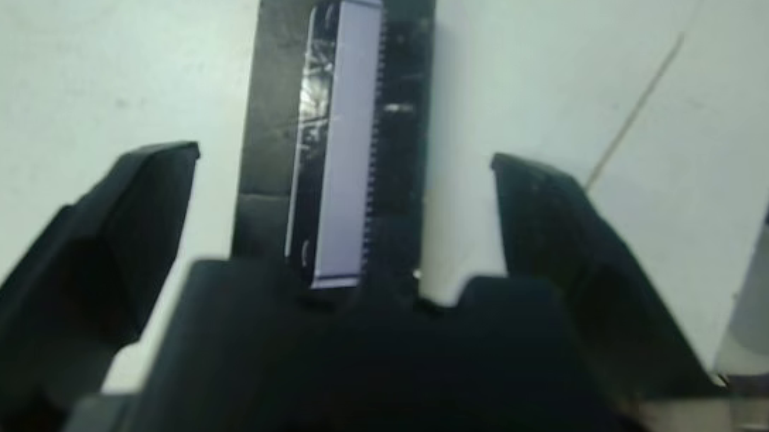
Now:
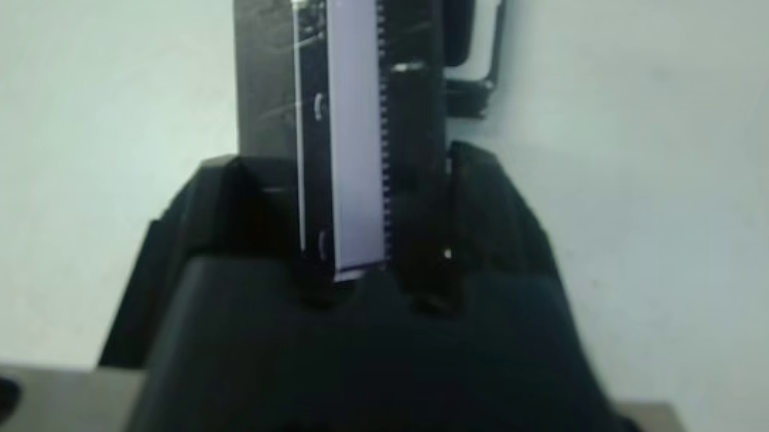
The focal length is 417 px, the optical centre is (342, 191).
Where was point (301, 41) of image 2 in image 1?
moved
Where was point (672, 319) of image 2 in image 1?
hidden
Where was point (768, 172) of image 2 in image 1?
out of view
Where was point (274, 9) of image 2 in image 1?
moved
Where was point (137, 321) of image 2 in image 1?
on the gripper
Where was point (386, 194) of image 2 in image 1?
moved
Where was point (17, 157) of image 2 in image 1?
out of view
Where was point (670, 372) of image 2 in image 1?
hidden
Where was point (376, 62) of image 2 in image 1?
moved
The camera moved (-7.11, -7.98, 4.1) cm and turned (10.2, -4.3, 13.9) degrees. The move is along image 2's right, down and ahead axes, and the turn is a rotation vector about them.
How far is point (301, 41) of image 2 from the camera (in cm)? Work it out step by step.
Same point in image 1: it moved, so can't triangulate
Depth by eye ≈ 9.9 cm
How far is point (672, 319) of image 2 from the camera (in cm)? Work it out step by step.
Same point in image 1: hidden, so can't triangulate
Depth by eye ≈ 11.6 cm
